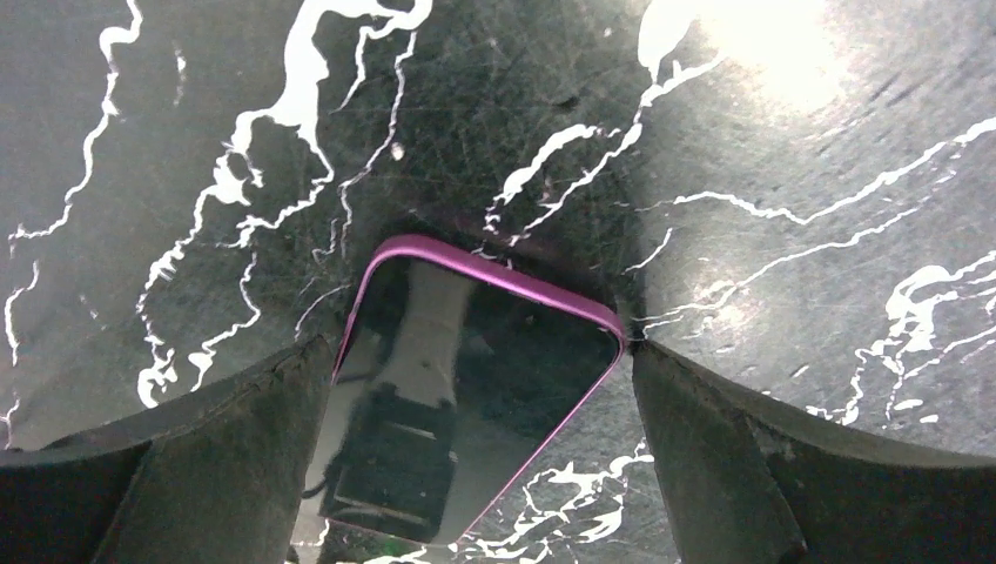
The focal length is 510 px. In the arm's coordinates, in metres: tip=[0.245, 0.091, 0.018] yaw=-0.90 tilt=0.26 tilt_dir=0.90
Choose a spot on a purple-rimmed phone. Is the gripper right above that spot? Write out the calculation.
Purple-rimmed phone: pixel (471, 413)
Going straight down, the gripper lands at: (480, 347)
Offset right in the image ≈ -0.003 m
Offset up in the image ≈ -0.025 m
Image right, in the arm's axes = (cos(yaw), sin(yaw)) = (cos(-0.90), sin(-0.90)) = (0.622, -0.783)
Image up, in the arm's axes = (-sin(yaw), cos(yaw)) = (0.783, 0.622)
Move = offset right · image right + offset up · image up = -0.003 · (0.622, -0.783) + (-0.025) · (0.783, 0.622) = (-0.021, -0.013) m
Goal = tip + move = (0.245, 0.091) + (-0.021, -0.013) = (0.224, 0.078) m
Length of the move = √((-0.021)² + (-0.013)²) = 0.025 m
Lined up (within 0.02 m)? 0.025 ≥ 0.02, so no
